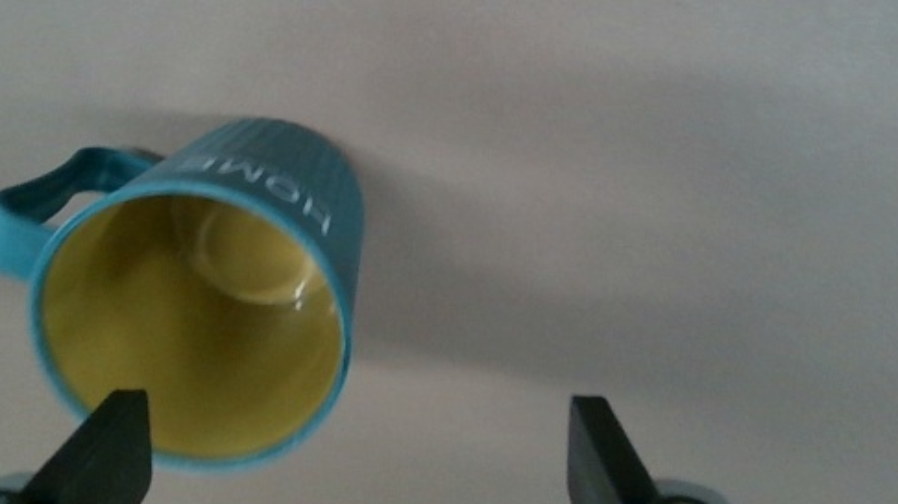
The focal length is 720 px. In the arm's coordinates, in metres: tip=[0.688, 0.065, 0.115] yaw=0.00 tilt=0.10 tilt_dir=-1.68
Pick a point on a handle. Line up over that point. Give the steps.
Handle: pixel (15, 231)
Where the gripper would land: (384, 246)
Error right in the image ≈ -0.095 m
Error up in the image ≈ 0.033 m
Image right, in the arm's axes = (cos(yaw), sin(yaw)) = (cos(0.00), sin(0.00)) = (1.000, 0.000)
Image up, in the arm's axes = (-sin(yaw), cos(yaw)) = (0.000, 1.000)
Move = error right × image right + error up × image up = -0.095 × (1.000, 0.000) + 0.033 × (0.000, 1.000) = (-0.095, 0.033) m
New position = tip + move = (0.688, 0.065) + (-0.095, 0.033) = (0.593, 0.098) m
Length of the move = √((-0.095)² + 0.033²) = 0.101 m
Lined up before the move (within 0.02 m)? 0.101 ≥ 0.02, so no
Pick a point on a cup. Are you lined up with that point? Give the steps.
Cup: pixel (196, 287)
Where the gripper would land: (384, 246)
Error right in the image ≈ -0.068 m
Error up in the image ≈ -0.010 m
Image right, in the arm's axes = (cos(yaw), sin(yaw)) = (cos(0.00), sin(0.00)) = (1.000, 0.000)
Image up, in the arm's axes = (-sin(yaw), cos(yaw)) = (0.000, 1.000)
Move = error right × image right + error up × image up = -0.068 × (1.000, 0.000) + (-0.010) × (0.000, 1.000) = (-0.068, -0.010) m
New position = tip + move = (0.688, 0.065) + (-0.068, -0.010) = (0.620, 0.055) m
Length of the move = √((-0.068)² + (-0.010)²) = 0.069 m
Lined up (within 0.02 m)? 0.069 ≥ 0.02, so no
